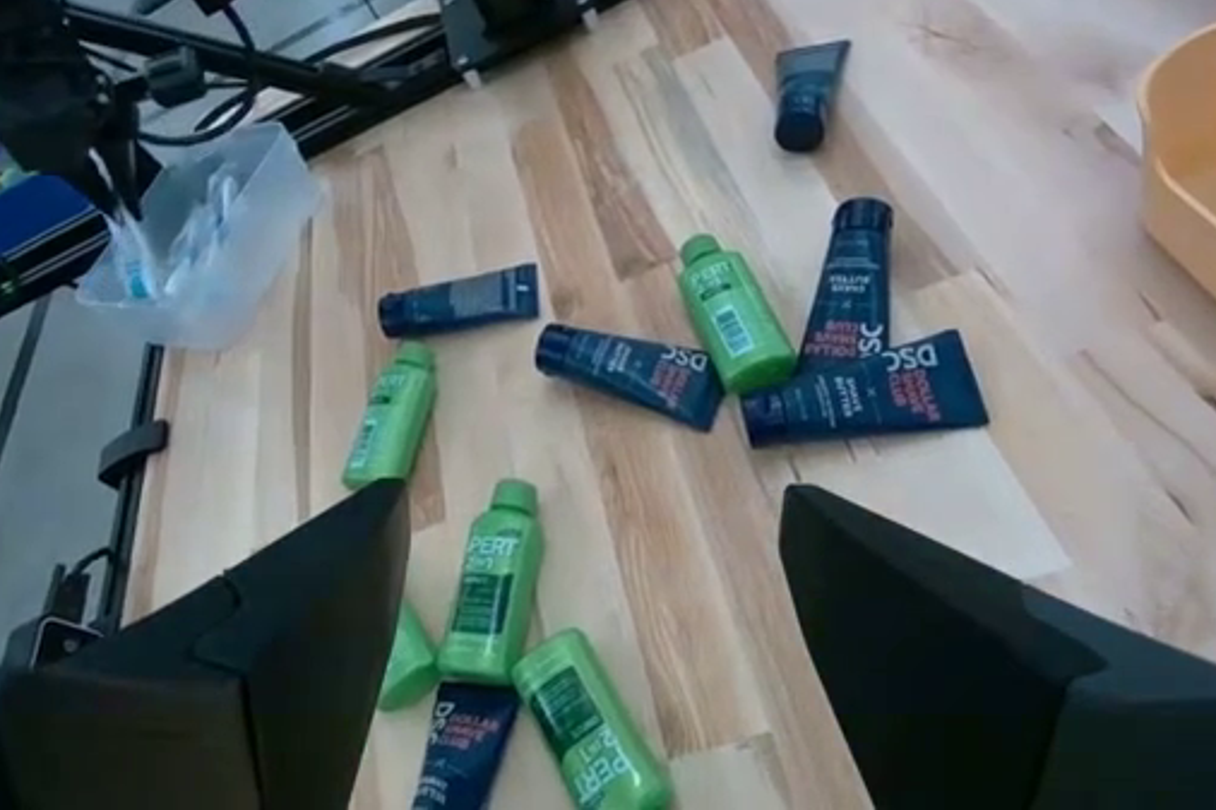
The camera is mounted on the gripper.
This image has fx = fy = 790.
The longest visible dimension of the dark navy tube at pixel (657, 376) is 0.104 m.
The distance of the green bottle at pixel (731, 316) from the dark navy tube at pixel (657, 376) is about 0.049 m.
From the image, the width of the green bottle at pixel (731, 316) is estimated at 0.039 m.
